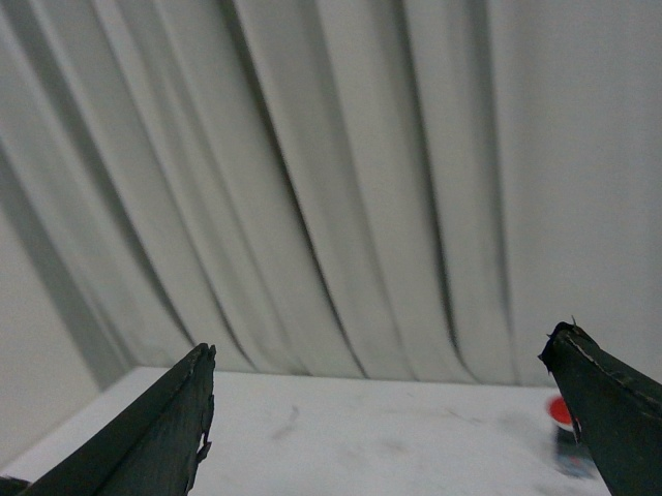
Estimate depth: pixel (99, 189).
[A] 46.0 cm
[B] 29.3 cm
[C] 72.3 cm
C
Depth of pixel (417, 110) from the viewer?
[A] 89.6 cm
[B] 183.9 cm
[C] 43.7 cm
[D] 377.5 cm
C
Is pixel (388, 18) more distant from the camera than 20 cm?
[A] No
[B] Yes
B
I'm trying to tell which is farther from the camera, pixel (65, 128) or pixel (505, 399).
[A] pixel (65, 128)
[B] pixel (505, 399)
A
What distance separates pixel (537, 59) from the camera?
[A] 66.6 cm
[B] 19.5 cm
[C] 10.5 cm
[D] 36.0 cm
D
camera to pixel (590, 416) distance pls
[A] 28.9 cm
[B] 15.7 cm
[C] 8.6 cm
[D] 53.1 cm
C
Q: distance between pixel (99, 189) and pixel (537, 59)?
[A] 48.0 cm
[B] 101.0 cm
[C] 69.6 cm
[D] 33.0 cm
C
